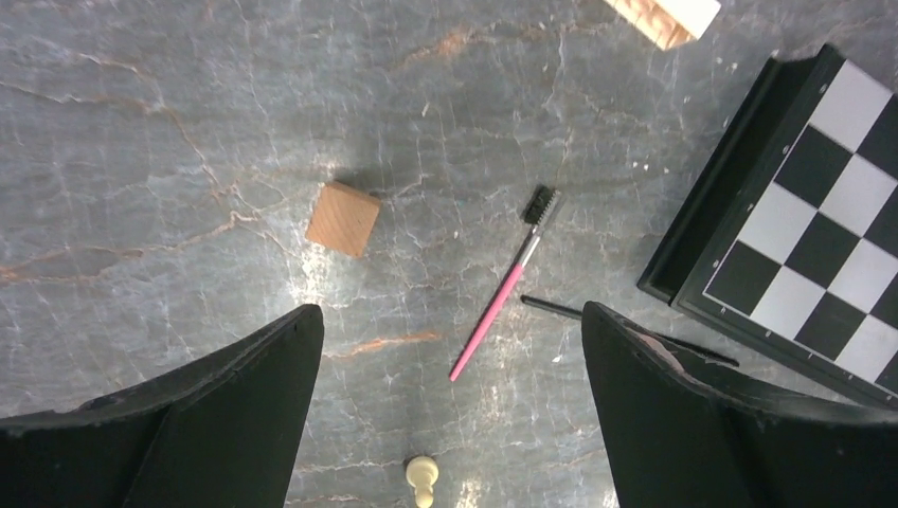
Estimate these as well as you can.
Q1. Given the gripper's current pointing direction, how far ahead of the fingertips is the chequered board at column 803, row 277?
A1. 3.0 in

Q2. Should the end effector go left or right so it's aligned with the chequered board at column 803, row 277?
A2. right

